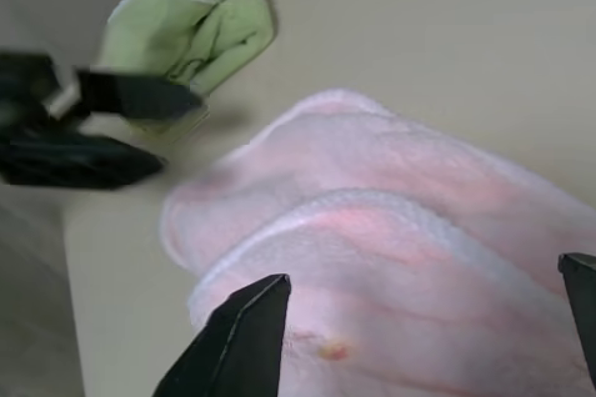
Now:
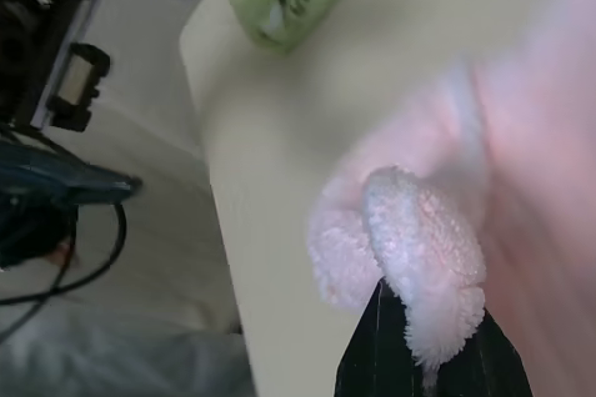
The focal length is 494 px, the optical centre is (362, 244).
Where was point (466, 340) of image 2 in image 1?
on the gripper
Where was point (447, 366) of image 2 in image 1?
on the gripper
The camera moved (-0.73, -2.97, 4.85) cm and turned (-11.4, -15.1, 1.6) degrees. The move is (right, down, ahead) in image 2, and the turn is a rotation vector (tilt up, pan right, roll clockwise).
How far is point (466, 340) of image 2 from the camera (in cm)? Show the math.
Match in image 1: it moves with the camera, so can't triangulate
Depth ~ 10.0 cm
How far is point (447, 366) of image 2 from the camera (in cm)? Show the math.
Match in image 1: it moves with the camera, so can't triangulate
Depth ~ 9.5 cm
